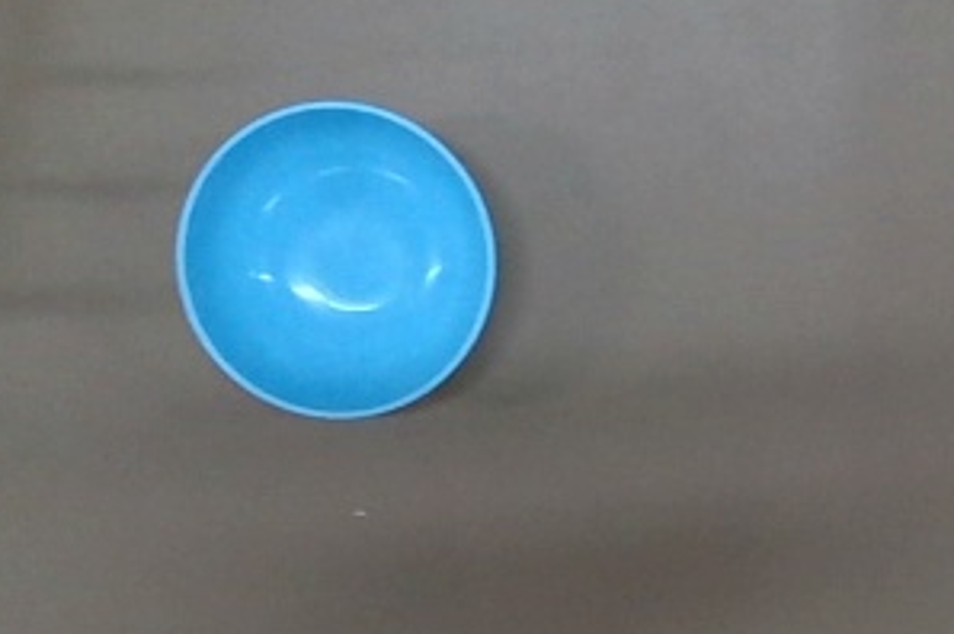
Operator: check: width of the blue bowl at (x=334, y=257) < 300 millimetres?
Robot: Yes
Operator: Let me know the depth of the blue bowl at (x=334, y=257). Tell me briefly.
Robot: Relative to the camera, the blue bowl at (x=334, y=257) sits at a depth of 56.2 centimetres.
